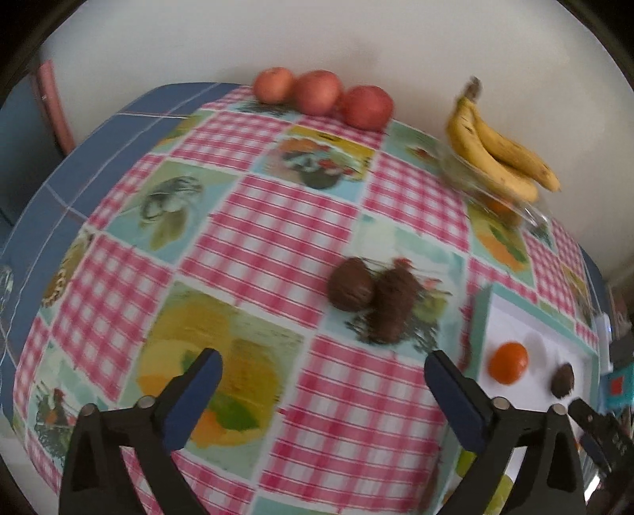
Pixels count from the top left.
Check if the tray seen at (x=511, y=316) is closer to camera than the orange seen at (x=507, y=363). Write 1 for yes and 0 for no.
0
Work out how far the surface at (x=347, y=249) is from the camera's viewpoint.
20.7cm.
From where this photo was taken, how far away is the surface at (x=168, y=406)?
6.0cm.
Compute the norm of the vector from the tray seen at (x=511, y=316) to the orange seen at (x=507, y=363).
7.6cm.
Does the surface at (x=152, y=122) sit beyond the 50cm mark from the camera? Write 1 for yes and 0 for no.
0
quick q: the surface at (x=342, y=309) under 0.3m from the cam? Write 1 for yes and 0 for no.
1
